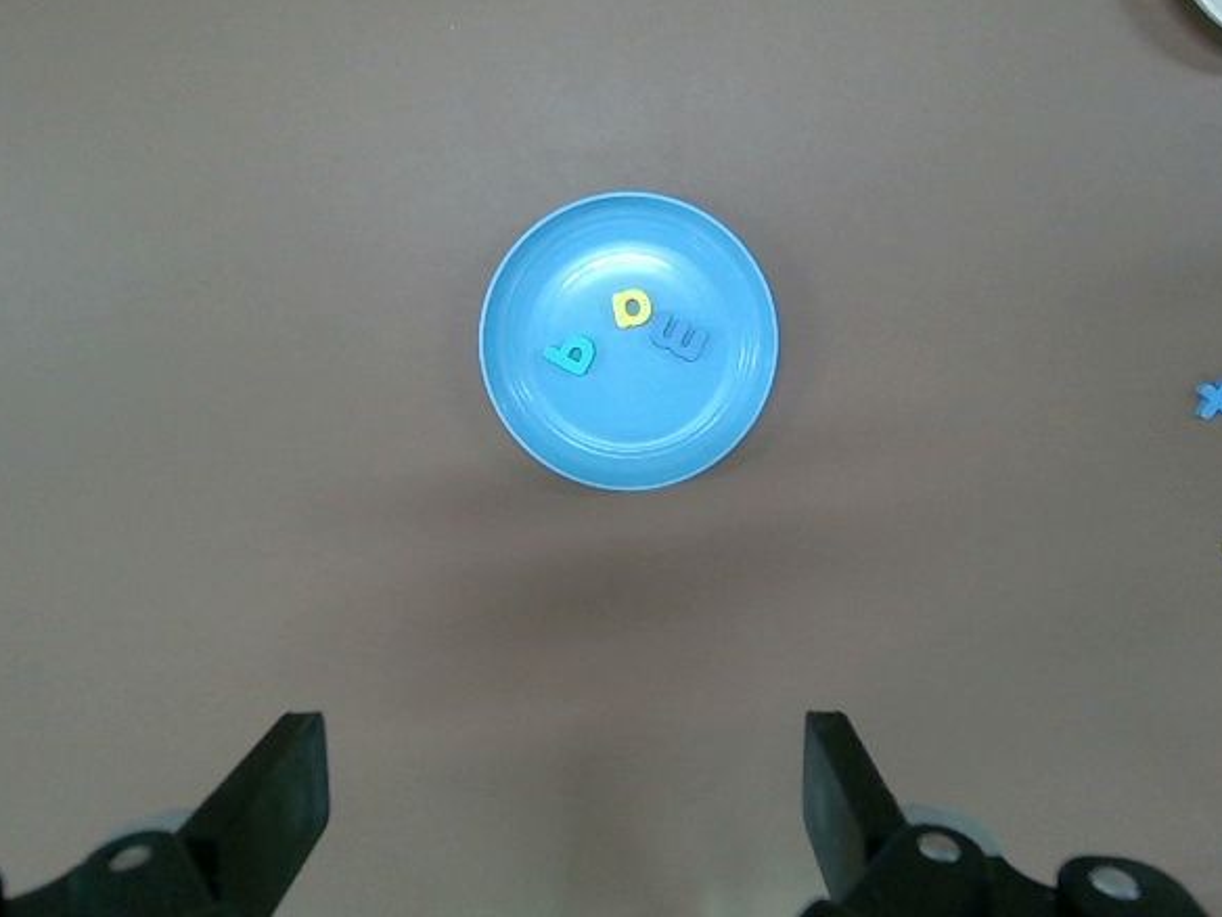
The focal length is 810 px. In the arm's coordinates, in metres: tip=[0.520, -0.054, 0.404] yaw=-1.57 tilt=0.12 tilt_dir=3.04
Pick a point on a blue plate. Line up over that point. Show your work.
Blue plate: at (628, 438)
Where the gripper would land: (611, 390)
Error right in the picture: about 0.011 m
Error up in the picture: about -0.034 m
Picture right, in the arm's axes = (cos(yaw), sin(yaw)) = (cos(-1.57), sin(-1.57)) = (0.001, -1.000)
Picture up, in the arm's axes = (-sin(yaw), cos(yaw)) = (1.000, 0.001)
Move = error right * picture right + error up * picture up = 0.011 * (0.001, -1.000) + (-0.034) * (1.000, 0.001) = (-0.034, -0.011) m
New position = tip + move = (0.520, -0.054) + (-0.034, -0.011) = (0.486, -0.065) m
Distance to move = sqrt((-0.034)^2 + (-0.011)^2) = 0.036 m
Lined up before moving (within 0.02 m)? 0.036 >= 0.02, so no
